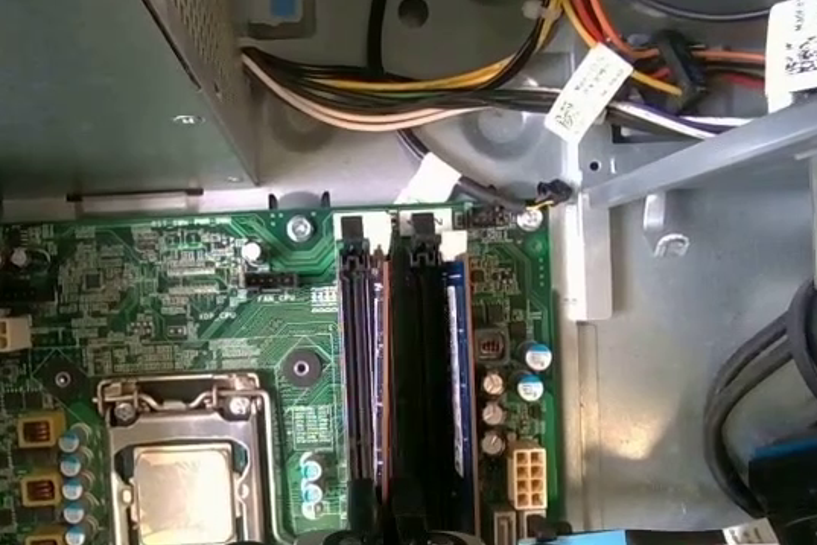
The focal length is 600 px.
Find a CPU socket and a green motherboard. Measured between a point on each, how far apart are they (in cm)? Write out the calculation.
CPU socket: pixel (190, 436), depth ≈ 18.5 cm
Green motherboard: pixel (93, 402), depth ≈ 18.7 cm
Offset in the image plane ≈ 3.3 cm
Depth offset = 18.7 - 18.5 = 0.2 cm
Total distance = √(offset in the image plane² + depth offset²) = √(3.3² + 0.2²) = 3.3 cm
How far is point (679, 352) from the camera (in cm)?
20.8
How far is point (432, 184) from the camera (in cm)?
18.9
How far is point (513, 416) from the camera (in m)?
0.186
